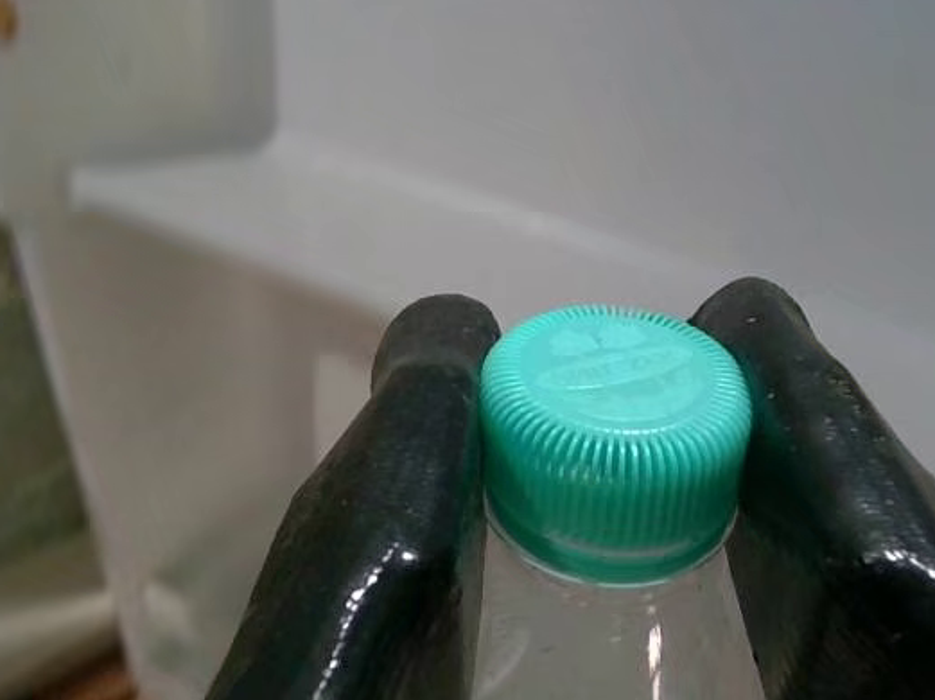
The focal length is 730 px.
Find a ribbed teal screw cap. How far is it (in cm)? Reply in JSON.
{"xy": [614, 406], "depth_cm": 7.2}
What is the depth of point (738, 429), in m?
0.072
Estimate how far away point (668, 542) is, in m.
0.072
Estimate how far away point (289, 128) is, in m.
0.263
